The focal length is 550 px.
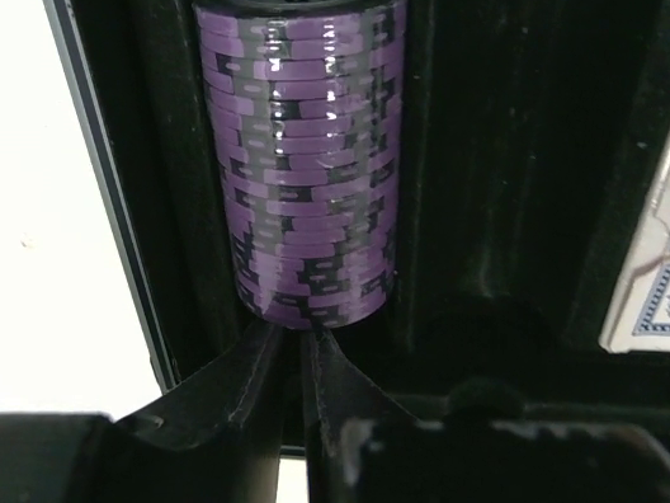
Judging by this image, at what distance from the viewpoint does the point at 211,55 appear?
9.5 centimetres

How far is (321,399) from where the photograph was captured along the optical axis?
8.6 centimetres

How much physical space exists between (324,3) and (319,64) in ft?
0.034

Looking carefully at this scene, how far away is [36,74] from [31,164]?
0.096 feet

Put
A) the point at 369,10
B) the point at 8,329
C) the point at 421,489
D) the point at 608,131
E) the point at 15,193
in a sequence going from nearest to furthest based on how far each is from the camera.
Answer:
the point at 421,489 → the point at 369,10 → the point at 608,131 → the point at 15,193 → the point at 8,329

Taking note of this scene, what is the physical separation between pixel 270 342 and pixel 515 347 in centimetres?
7.3

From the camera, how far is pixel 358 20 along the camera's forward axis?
0.088m

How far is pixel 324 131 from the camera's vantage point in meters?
0.097

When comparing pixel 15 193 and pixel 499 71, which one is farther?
pixel 15 193

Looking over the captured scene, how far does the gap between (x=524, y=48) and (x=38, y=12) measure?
0.385 feet

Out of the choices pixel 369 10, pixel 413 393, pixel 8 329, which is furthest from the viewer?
pixel 8 329

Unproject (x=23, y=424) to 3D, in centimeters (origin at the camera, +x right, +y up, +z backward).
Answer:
(-1.9, -1.1, -3.2)

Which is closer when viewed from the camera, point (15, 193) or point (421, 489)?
point (421, 489)

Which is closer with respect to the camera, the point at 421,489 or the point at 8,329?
the point at 421,489

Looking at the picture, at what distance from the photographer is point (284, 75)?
0.297 feet

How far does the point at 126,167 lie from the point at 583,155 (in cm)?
9.6

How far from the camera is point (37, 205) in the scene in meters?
0.170

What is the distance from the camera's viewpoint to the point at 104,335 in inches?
8.01

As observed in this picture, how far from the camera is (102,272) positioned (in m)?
0.185

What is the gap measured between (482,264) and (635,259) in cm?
3.6

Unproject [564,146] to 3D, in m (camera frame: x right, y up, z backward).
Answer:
(0.050, 0.023, -0.123)

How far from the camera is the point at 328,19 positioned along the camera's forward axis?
86 mm

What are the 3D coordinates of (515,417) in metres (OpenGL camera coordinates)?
(0.048, -0.044, -0.148)
